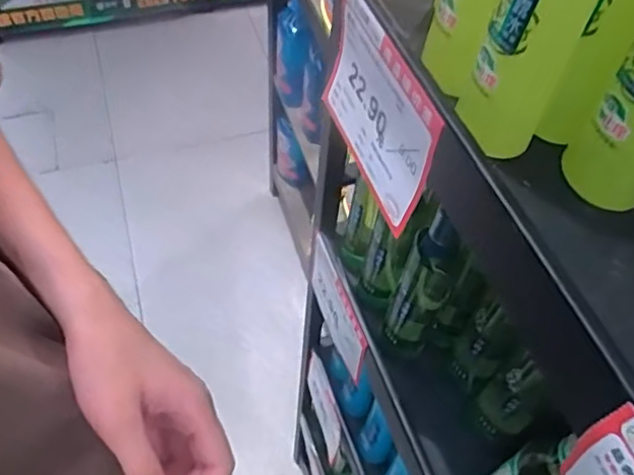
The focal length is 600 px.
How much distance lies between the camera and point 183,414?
0.343 metres

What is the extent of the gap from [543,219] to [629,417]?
4.04 inches

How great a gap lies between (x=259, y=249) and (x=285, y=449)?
630 mm

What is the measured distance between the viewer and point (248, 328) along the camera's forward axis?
1621 millimetres

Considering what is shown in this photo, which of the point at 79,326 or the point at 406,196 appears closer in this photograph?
the point at 79,326

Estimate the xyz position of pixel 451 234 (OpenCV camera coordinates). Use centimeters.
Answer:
(9.4, -0.2, 42.2)

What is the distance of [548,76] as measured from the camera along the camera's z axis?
1.009 ft

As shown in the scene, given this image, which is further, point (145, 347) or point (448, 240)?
point (448, 240)

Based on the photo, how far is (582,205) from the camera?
0.325m

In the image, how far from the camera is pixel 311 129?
1.268 metres

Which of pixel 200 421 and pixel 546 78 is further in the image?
pixel 200 421

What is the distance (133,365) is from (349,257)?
0.325 m

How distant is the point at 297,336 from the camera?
5.098 ft

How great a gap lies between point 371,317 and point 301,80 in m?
0.765

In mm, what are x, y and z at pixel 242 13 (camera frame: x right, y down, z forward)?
(-271, -814, 2174)

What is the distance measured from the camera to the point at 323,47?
1123mm

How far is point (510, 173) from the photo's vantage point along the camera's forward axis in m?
0.325

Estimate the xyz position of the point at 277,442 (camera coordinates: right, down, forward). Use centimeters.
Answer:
(-9.2, 47.1, 137.4)

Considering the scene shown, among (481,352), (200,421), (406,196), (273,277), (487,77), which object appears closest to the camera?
(487,77)

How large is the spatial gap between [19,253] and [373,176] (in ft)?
0.766

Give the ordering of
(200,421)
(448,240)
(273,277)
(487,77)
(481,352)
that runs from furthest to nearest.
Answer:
(273,277)
(481,352)
(448,240)
(200,421)
(487,77)

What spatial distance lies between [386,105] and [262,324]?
4.211 ft

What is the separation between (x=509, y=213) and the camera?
11.24 inches
